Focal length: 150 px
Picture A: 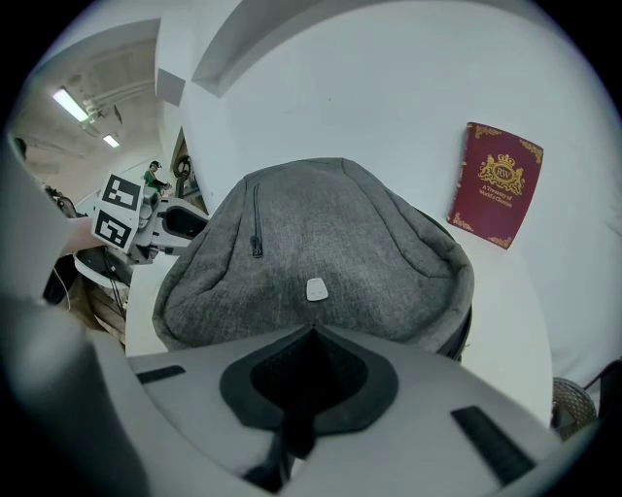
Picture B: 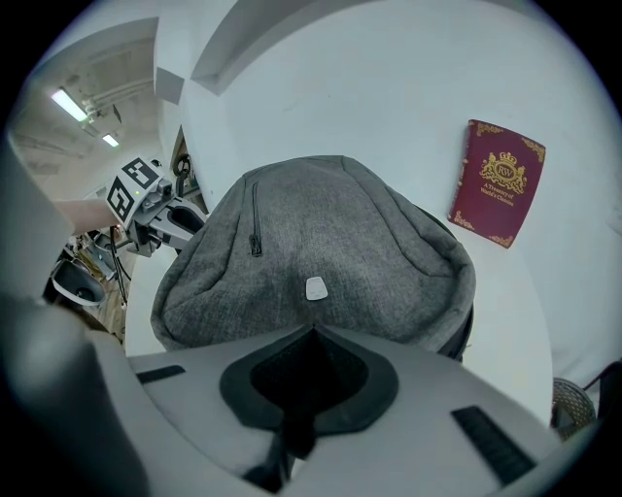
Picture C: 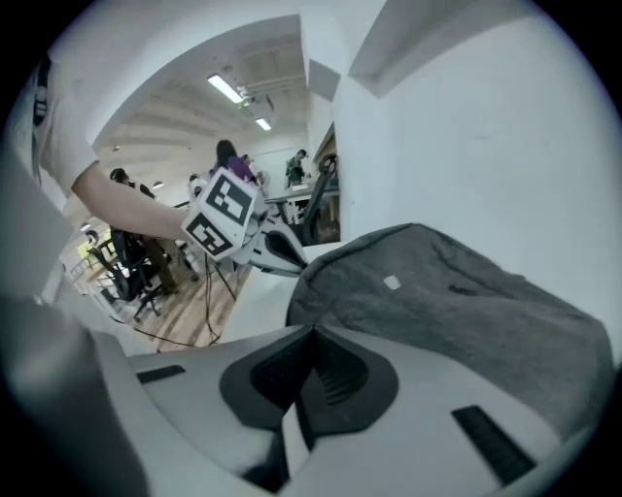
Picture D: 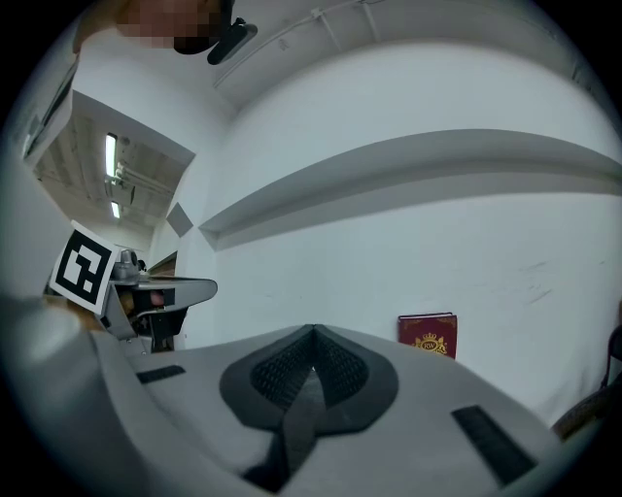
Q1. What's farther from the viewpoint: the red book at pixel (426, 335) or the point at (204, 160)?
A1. The point at (204, 160).

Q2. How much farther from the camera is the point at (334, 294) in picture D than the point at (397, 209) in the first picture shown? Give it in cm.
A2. 29.9 centimetres.

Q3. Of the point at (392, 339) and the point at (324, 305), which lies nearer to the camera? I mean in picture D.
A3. The point at (392, 339).

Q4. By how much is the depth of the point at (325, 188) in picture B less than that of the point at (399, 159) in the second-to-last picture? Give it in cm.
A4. 33.9 centimetres.

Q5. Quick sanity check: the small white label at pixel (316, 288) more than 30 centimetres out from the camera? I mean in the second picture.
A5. No.

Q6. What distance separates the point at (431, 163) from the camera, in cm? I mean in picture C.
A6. 37.7 centimetres.

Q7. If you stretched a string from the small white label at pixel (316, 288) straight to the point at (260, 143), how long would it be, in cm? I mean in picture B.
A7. 70.2 centimetres.

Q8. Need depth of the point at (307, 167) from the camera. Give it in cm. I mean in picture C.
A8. 347.7 centimetres.

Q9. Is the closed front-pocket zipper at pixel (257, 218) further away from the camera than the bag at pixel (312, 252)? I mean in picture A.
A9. Yes.

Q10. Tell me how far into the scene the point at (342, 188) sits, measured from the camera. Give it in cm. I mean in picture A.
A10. 21.6 centimetres.

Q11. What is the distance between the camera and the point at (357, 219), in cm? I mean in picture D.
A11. 50.4 centimetres.

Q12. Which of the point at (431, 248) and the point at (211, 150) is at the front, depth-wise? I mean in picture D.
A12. The point at (431, 248).

